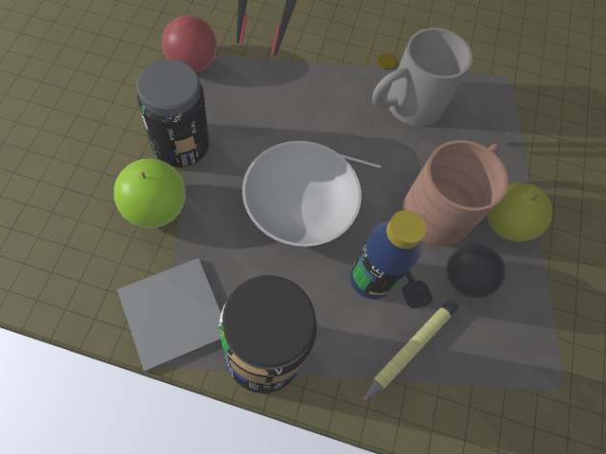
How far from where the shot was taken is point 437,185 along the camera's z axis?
60.4cm

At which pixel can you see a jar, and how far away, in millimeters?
(267, 332), 374 millimeters

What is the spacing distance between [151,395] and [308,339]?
1.007 metres

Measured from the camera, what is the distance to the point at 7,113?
592mm

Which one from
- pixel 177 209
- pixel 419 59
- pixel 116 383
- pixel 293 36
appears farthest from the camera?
pixel 116 383

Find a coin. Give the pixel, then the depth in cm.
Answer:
(386,61), 67.6 cm

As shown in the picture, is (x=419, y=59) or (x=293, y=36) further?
(x=293, y=36)

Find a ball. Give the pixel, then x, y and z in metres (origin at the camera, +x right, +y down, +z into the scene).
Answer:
[475, 270], at (0.167, 0.043, 0.510)

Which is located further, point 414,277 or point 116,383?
point 116,383

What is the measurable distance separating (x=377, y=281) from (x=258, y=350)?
16.7 cm

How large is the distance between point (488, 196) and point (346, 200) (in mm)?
147

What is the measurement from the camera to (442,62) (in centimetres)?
62.8

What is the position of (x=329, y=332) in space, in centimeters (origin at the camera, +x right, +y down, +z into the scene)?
(2.6, 10.7, 52.4)

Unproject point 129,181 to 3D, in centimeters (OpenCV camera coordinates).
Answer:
(-17.2, -4.6, 49.8)

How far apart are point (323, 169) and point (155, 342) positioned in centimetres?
26.2

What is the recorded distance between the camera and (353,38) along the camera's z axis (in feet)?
2.268

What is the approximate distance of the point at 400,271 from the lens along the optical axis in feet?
1.527

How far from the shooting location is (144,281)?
0.518 m

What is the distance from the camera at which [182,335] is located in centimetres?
49.9

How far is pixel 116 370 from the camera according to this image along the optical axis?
4.137ft
